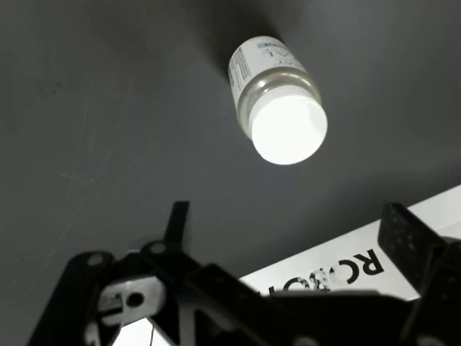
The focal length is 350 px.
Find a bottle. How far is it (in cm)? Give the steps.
Position in the image: (276, 95)
Endpoints: (237, 120), (313, 80)
Size in pixels = √((313 − 237)² + (120 − 80)²) = 86 px
True size ≈ 4.7 cm
Distance from the camera = focal length × true size / size in pixels = 350 × 4.7 / 86 = 19.1 cm
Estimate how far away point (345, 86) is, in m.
0.29
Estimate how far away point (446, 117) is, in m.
0.31
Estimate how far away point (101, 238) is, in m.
0.36
